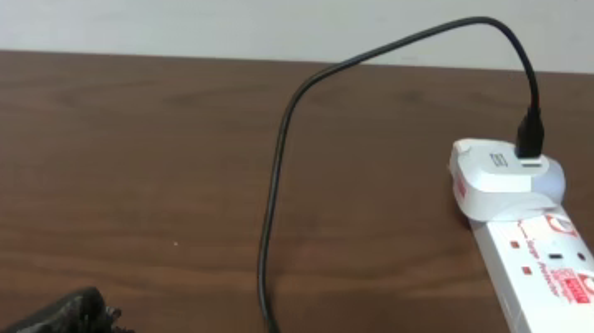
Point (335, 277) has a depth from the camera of 33.3 cm.
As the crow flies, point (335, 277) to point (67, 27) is 44.0 cm.
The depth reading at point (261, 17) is 58.9 cm.
